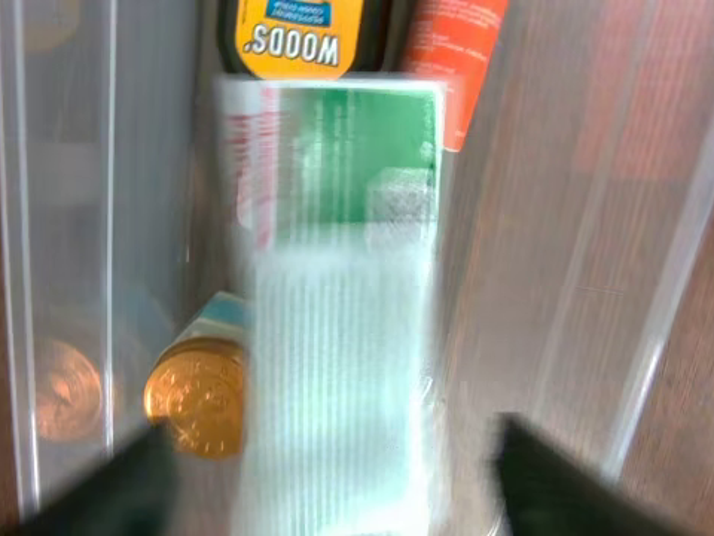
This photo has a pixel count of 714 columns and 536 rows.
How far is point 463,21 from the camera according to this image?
144mm

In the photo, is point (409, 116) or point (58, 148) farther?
point (58, 148)

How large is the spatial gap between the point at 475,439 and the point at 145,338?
154 millimetres

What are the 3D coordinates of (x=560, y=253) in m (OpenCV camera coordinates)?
(0.083, -0.006, 0.201)

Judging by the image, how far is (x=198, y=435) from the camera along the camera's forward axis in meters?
0.150

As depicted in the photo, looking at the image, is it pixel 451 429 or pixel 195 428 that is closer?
pixel 195 428

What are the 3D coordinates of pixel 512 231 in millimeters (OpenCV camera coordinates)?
(63, -15, 197)

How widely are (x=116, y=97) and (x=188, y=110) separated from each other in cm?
2.6

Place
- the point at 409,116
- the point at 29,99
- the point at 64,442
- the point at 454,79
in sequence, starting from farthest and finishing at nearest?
the point at 64,442
the point at 29,99
the point at 454,79
the point at 409,116

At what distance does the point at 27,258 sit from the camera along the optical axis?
0.189 metres

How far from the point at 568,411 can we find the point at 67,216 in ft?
0.754

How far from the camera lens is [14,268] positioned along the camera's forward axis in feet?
0.623

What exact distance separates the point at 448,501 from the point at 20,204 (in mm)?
227

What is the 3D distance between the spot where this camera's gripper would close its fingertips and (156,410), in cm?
7.9

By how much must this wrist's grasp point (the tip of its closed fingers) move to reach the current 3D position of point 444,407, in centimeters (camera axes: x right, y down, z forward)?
(4.3, 2.8, 12.2)

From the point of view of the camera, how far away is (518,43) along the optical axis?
0.178 metres

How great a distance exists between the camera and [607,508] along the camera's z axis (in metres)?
0.073

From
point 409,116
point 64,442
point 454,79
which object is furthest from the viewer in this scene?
point 64,442

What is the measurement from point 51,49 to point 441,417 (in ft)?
0.702

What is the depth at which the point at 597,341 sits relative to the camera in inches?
8.37

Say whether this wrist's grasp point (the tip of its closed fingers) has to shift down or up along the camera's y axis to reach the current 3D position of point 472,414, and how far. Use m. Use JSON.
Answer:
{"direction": "down", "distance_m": 0.032}

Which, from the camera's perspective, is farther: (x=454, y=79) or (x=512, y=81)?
(x=512, y=81)

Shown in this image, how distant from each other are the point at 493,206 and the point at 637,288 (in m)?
0.073

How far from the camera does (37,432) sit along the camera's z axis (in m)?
0.210

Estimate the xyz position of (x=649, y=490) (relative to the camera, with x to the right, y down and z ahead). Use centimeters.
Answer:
(4.1, 3.1, 6.8)

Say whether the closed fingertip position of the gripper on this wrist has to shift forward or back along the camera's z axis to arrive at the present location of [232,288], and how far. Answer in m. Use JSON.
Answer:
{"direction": "forward", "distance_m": 0.101}

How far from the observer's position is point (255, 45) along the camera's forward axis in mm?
139
